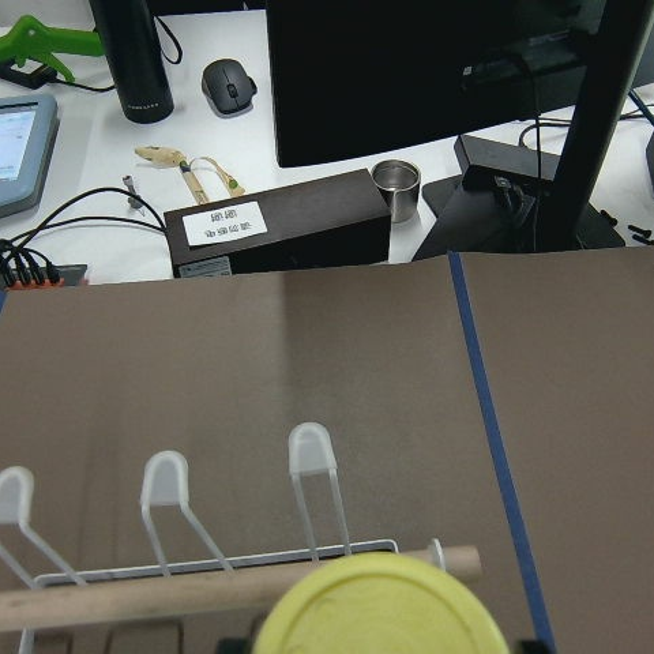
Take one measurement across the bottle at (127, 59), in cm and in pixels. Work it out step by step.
Real size ≈ 6.6 cm
Opposite edges: (109, 64), (160, 51)
Apparent size = sqrt((160 - 109)^2 + (64 - 51)^2) = 53 px
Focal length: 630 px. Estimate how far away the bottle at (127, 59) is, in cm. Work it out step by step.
Distance = focal length * real size / apparent size = 630 * 6.6 / 53 = 78.5 cm
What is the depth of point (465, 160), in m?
0.702
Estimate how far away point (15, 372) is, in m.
0.501
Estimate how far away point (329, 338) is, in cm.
51.3
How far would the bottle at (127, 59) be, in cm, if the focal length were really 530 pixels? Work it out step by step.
Distance = focal length * real size / apparent size = 530 * 6.6 / 53 = 66.0 cm
